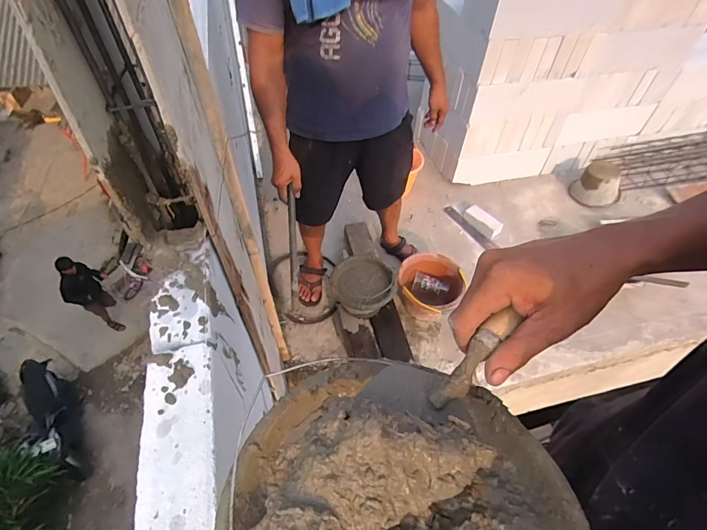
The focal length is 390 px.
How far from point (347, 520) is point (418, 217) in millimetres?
2056

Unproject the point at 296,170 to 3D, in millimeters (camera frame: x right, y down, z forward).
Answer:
(-156, -259, 1066)

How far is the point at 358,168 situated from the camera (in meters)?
1.41

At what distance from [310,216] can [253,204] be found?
0.69m

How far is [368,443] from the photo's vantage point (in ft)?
0.74

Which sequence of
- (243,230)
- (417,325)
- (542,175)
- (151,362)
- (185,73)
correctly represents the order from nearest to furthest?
(151,362)
(185,73)
(243,230)
(417,325)
(542,175)

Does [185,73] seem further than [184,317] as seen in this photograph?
Yes

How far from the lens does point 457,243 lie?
2100 millimetres

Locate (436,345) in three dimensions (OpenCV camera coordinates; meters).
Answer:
(0.360, 0.349, 1.693)

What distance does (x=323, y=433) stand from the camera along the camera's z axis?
0.24 metres

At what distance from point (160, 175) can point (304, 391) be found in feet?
1.59

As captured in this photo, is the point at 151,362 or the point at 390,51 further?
the point at 390,51

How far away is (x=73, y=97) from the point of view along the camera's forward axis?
0.42 meters

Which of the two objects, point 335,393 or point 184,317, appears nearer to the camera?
point 335,393

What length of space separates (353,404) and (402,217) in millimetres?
1963

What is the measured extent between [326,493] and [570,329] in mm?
199

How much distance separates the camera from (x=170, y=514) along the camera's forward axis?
362 mm

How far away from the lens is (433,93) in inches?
55.40

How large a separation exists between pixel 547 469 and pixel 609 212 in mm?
2549

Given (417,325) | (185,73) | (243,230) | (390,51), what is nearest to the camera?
(185,73)

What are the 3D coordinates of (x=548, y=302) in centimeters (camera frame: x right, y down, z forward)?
(13.8, 2.7, 27.6)

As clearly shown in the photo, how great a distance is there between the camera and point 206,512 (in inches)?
14.35

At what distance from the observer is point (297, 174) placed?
106.7cm
